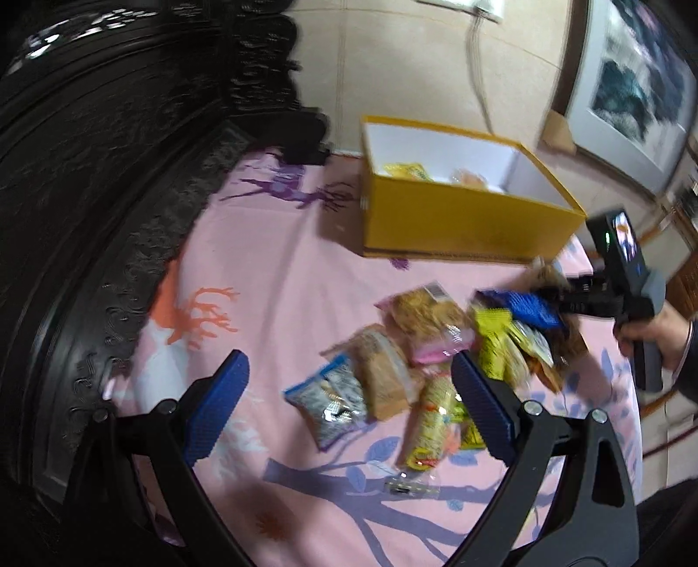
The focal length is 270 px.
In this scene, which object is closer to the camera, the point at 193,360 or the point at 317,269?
the point at 193,360

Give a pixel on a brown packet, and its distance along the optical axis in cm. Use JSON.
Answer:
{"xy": [384, 375], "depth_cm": 22.4}

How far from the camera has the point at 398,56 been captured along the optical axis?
0.38 metres

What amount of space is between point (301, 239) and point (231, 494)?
318 mm

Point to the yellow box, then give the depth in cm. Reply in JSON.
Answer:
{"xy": [458, 218], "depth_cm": 28.8}

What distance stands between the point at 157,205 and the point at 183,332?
15.5cm

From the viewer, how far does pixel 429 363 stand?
0.23 metres

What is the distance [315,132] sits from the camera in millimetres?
445

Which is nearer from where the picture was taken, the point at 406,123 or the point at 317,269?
the point at 317,269

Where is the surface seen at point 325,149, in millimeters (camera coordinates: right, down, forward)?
(-45, -251, 483)

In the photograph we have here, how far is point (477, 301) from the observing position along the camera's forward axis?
0.28m

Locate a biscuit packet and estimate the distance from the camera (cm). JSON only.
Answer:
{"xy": [432, 322], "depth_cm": 24.9}

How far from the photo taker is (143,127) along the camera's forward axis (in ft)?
0.68

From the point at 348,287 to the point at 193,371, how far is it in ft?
0.66

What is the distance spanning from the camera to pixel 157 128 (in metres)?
0.23

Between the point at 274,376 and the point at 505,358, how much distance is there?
0.731 ft

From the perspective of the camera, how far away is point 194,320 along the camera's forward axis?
0.25 meters

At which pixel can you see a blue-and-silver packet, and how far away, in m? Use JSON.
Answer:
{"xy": [331, 401], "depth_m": 0.216}

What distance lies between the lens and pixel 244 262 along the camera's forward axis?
330 millimetres

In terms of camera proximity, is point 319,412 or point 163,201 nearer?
point 319,412

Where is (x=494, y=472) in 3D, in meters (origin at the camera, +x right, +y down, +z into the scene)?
(0.144, 0.191, 0.181)
